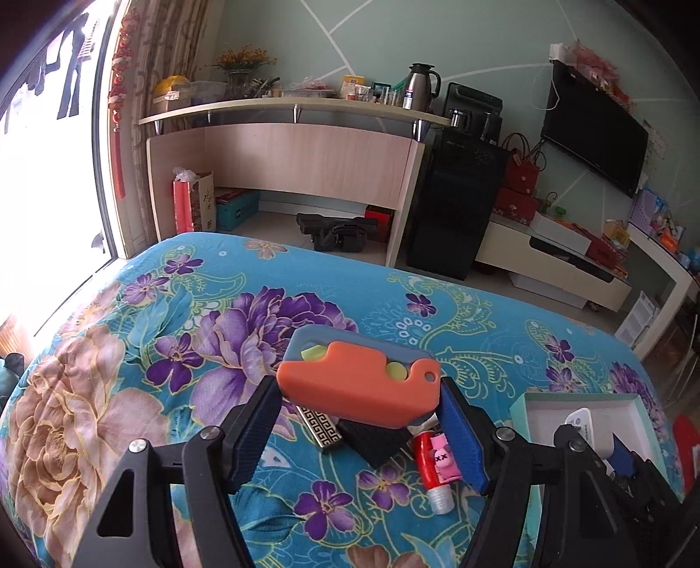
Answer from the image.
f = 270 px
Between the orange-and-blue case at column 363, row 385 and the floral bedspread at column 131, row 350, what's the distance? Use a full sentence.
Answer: The distance from the orange-and-blue case at column 363, row 385 to the floral bedspread at column 131, row 350 is 0.273 m.
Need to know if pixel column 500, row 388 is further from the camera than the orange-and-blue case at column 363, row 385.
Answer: yes
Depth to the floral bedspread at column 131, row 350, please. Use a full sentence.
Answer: The range from the camera to the floral bedspread at column 131, row 350 is 0.215 m.
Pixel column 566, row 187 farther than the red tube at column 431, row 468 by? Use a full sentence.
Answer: Along the viewing axis, pixel column 566, row 187 lies beyond the red tube at column 431, row 468 by 1.009 m.
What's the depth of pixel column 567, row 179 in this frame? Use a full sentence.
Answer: Looking through the camera, pixel column 567, row 179 is about 1.162 m away.
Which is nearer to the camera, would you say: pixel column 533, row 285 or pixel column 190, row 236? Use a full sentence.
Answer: When pixel column 533, row 285 and pixel column 190, row 236 are compared by distance to the camera, the closer is pixel column 190, row 236.
